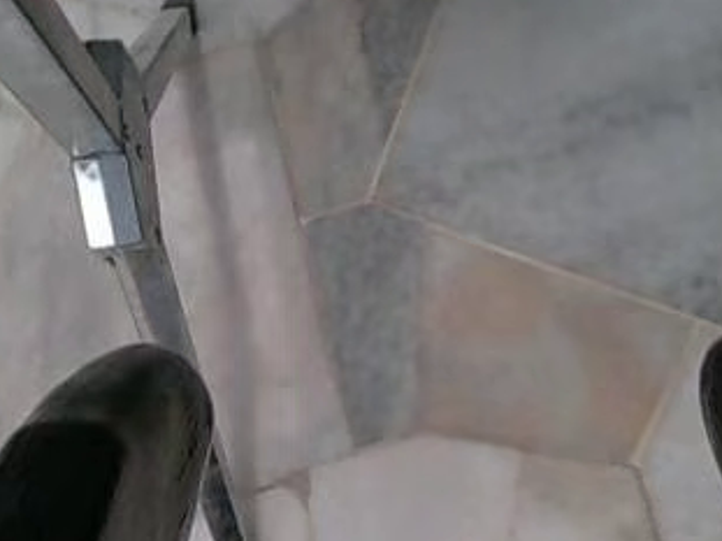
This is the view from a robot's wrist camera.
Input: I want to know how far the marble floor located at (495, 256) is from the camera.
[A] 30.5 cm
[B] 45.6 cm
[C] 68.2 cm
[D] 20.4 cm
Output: C
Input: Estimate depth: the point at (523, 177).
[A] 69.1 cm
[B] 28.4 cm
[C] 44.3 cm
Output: A
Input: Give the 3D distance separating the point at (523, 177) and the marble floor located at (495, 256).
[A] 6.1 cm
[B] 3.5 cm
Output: A
